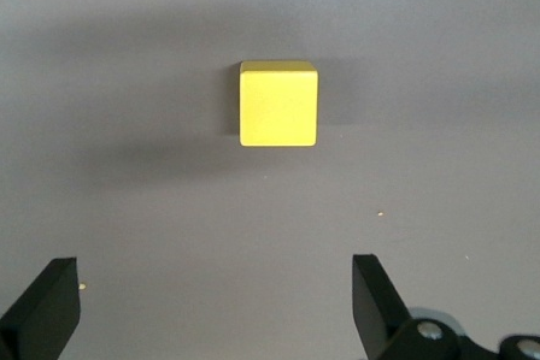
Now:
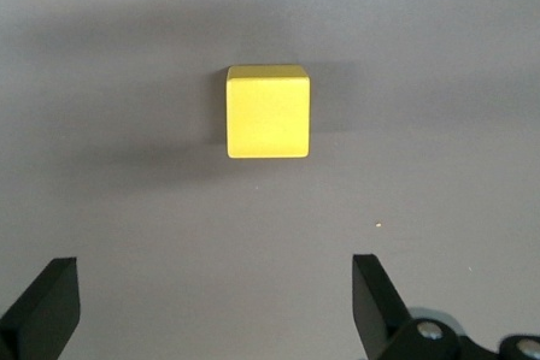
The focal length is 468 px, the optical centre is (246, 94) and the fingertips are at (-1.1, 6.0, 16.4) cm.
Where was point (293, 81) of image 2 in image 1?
[302, 74]
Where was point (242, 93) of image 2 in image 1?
[254, 85]
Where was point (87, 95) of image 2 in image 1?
[107, 88]
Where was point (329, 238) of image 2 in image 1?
[333, 226]
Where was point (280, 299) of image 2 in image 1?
[285, 286]
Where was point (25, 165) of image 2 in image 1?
[45, 155]
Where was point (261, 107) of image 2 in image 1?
[272, 99]
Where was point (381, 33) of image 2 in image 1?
[384, 31]
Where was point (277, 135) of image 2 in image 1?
[287, 125]
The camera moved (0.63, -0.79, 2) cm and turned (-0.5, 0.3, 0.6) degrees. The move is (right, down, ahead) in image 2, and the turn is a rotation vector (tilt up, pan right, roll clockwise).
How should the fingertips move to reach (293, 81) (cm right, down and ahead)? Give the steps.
Match in image 1: (302, 74)
Lens distortion: small
Corrected for the turn = (302, 74) rotated by (0.5, -0.3, -0.6) degrees = (299, 69)
Disparity in y = 69 - 81 = -12 px
Pixels from centre = 69 - 94 = -25 px
Depth = (focal length × move down - pixels from centre × move ahead) / disparity = (468 × (-0.79) - (-25) × 2) / (-12) = (-369.72 - (-50)) / (-12) = -319.72 / (-12) = 26.6 cm
Right of the camera = (x - centre x) × depth / focal length = (293 - 246) × 26.6 / 468 = 2.7 cm
Down from the camera = (y - centre y) × depth / focal length = (81 - 94) × 26.6 / 468 = -0.7 cm
Offset = (right, down, depth) - fingertips = (2.7, -0.7, 26.6) - (-1.1, 6.0, 16.4) = (3.8, -6.7, 10.2) cm
Is that point where the fingertips would close? no
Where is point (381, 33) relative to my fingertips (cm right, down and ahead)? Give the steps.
Match in image 1: (384, 31)
Lens distortion: small
Corrected for the turn = (384, 31) rotated by (0.5, -0.3, -0.6) degrees = (381, 26)
Disparity in y = 26 - 33 = -7 px, too small to triangulate
Depth by eye ≈ 31.5 cm
Right of the camera = (x - centre x) × depth / focal length = (381 - 246) × 31.5 / 468 = 9.1 cm
Down from the camera = (y - centre y) × depth / focal length = (33 - 94) × 31.5 / 468 = -4.1 cm
Offset = (right, down, depth) - fingertips = (9.1, -4.1, 31.5) - (-1.1, 6.0, 16.4) = (10.2, -10.1, 15.1) cm
Is that point where the fingertips would close? no
